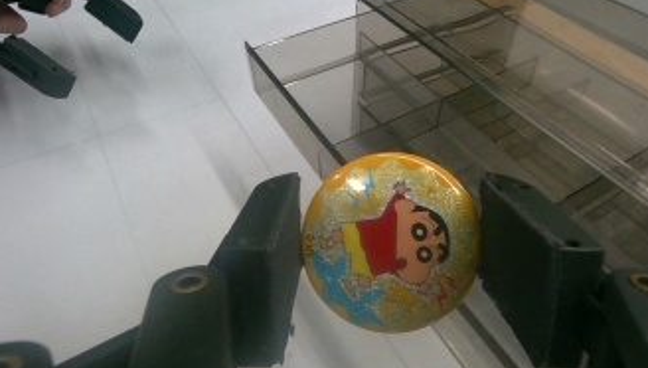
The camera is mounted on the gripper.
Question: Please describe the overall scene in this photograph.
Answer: A pair of dark gripper jaws holds a round, shiny badge decorated with a cartoon character in a red top and yellow shorts. Behind it is a translucent, smoky-coloured container with dividers, set against a pale surface. Part of a hand and other dark pieces can be seen in the upper left corner.

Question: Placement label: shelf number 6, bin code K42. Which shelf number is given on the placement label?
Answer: The placement label gives shelf number 6.

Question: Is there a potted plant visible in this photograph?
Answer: No, there is no potted plant visible in the photograph.

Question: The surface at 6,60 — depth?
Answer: 26.7 cm.

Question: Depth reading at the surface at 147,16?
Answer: 43.3 cm.

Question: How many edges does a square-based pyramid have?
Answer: Eight edges

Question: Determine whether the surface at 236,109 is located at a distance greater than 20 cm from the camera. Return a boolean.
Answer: True

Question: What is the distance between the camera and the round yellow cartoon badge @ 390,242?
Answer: 8.4 cm.

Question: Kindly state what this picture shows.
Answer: The picture shows a round cartoon badge held between two dark gripper jaws near a translucent container with compartments.

